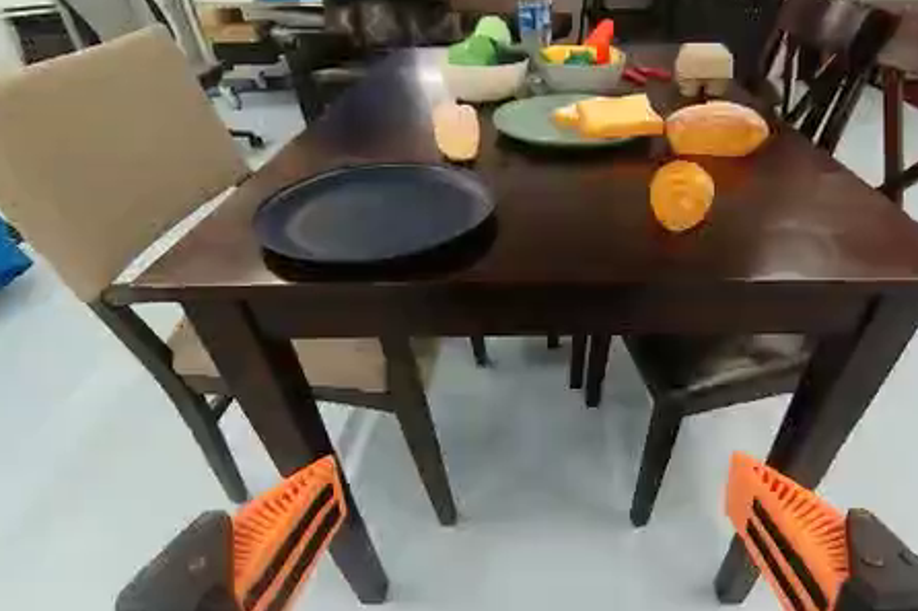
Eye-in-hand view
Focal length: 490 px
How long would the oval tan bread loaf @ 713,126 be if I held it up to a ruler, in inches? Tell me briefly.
5.2 in.
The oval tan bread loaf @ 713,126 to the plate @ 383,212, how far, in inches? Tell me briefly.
Somewhere around 17.6 in.
